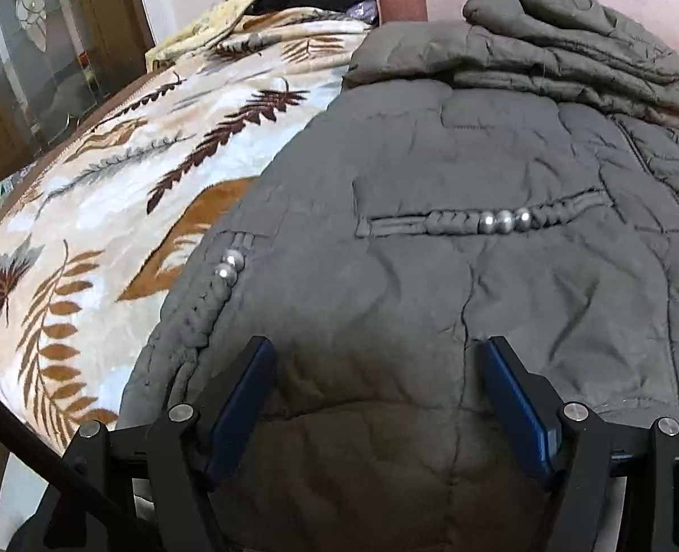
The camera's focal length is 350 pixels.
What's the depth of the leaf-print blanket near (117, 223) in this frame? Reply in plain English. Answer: I'd estimate 24.5 cm.
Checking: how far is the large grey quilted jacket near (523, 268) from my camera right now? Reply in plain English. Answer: It's 12.7 cm away.
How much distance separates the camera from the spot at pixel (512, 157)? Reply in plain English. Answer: Its depth is about 17.6 cm.
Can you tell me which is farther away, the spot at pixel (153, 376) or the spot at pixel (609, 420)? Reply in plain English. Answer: I think the spot at pixel (153, 376).
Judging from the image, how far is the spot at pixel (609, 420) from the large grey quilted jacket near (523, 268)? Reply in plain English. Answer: Best guess: 7.1 cm.
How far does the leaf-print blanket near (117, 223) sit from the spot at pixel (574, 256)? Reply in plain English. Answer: Straight line: 31.2 cm.
